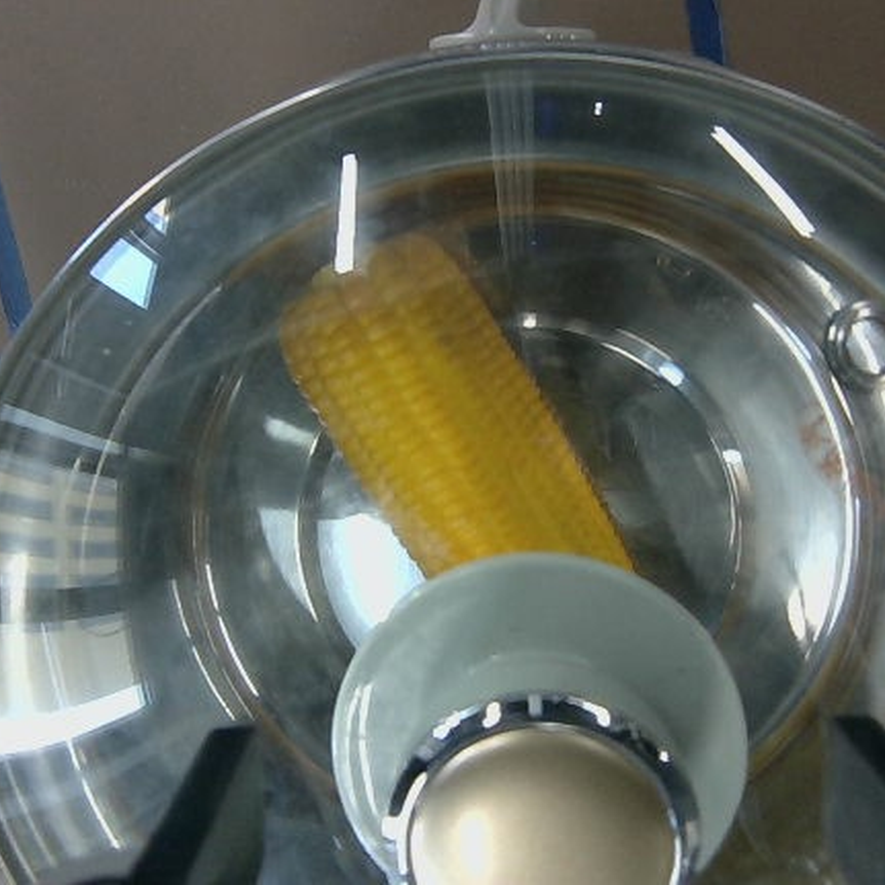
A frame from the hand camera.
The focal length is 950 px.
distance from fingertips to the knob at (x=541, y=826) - 2.5 cm
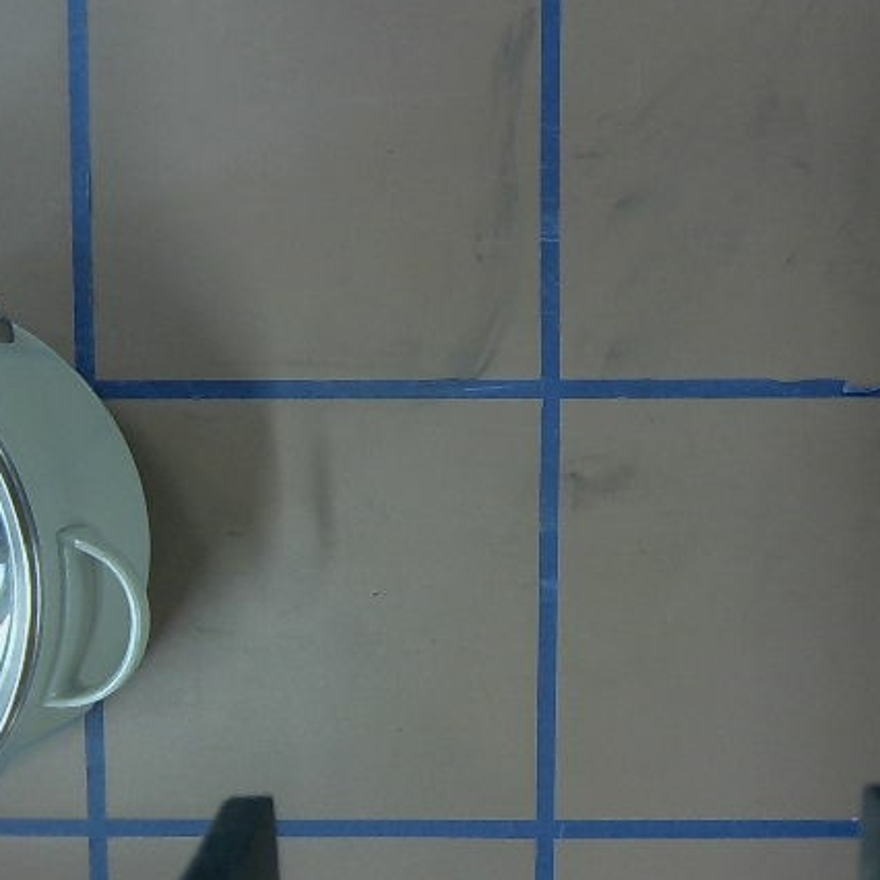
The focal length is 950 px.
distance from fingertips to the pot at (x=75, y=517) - 31.2 cm
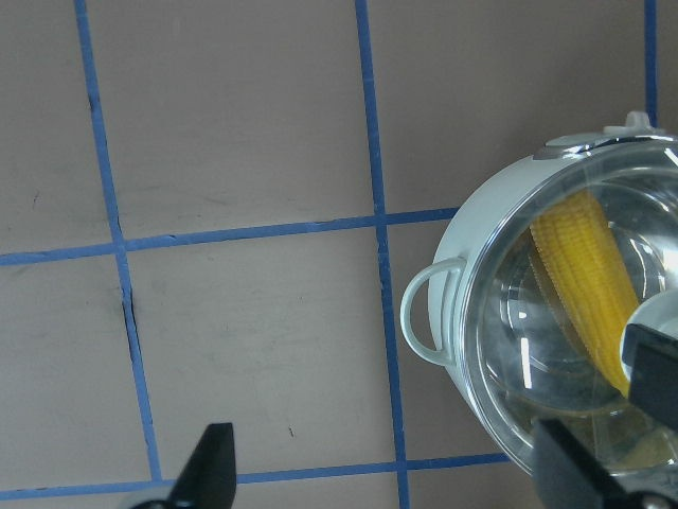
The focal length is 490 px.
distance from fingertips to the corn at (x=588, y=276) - 25.4 cm
